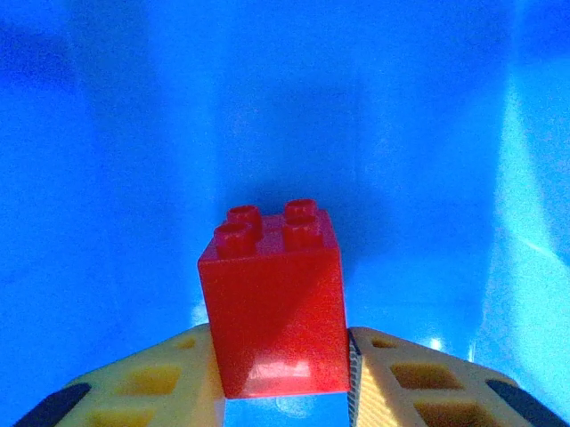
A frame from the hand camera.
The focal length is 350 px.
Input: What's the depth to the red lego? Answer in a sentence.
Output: It's 76 mm away.
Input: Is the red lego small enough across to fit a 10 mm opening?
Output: nope
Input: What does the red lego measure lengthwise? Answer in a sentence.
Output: That's around 47 mm.
